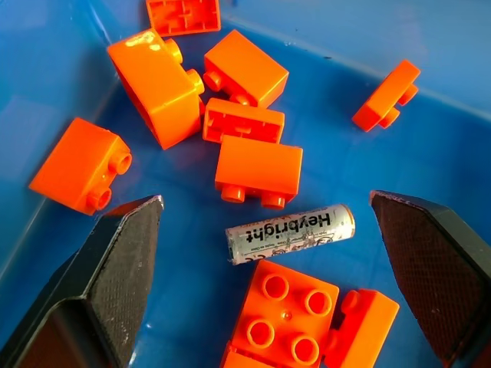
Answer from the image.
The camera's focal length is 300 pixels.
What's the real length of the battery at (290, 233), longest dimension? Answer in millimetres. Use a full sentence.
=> The true length of the battery at (290, 233), not its pixel size, is 48 millimetres.
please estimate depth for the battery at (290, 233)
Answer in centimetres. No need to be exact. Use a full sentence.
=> From where the picture was taken, the battery at (290, 233) is about 11 centimetres away.
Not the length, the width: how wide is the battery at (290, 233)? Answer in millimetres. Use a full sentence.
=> The real-world width of the battery at (290, 233) is close to 13 millimetres.
